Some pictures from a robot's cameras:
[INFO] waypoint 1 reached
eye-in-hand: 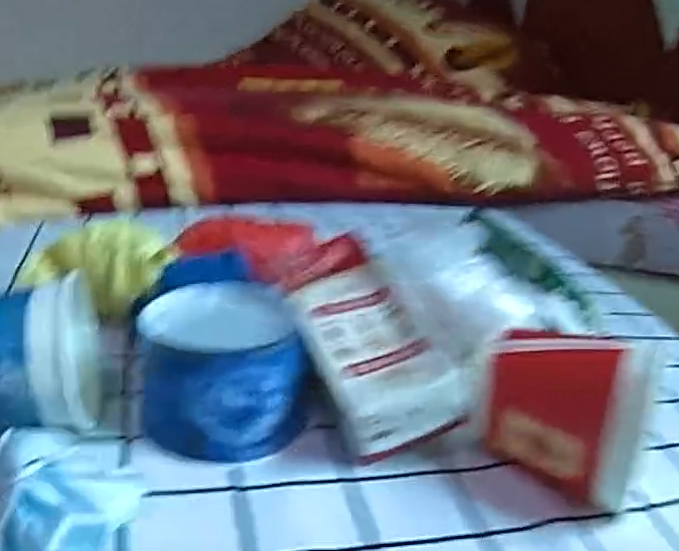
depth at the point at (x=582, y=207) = 0.78 m
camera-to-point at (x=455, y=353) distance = 0.25 m
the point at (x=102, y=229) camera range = 0.35 m
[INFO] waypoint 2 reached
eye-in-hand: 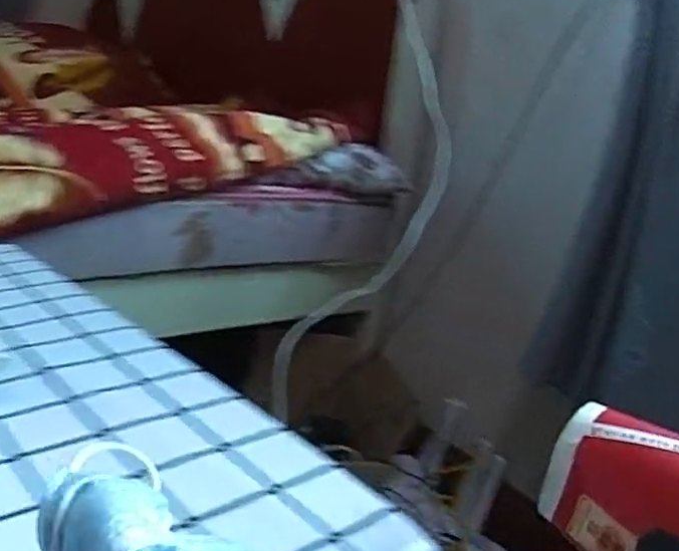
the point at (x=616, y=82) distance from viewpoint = 0.88 m
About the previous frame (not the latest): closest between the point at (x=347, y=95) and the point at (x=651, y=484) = the point at (x=651, y=484)
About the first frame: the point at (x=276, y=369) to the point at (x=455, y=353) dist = 0.07 m
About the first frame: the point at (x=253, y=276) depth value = 0.31 m
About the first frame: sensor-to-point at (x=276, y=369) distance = 0.24 m
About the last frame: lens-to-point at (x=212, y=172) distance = 0.81 m
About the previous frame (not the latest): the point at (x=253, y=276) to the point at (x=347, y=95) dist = 0.51 m
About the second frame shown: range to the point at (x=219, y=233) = 0.84 m
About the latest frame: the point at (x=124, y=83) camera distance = 1.42 m
